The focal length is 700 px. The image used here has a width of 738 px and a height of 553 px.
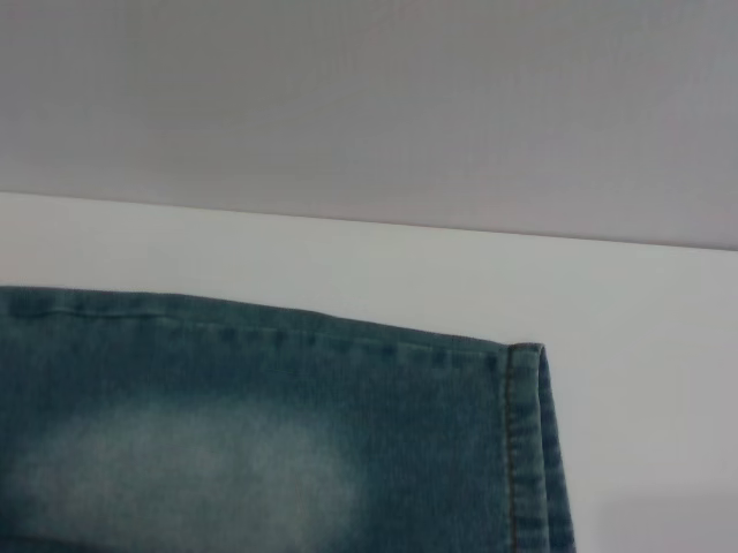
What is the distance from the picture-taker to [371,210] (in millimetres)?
418
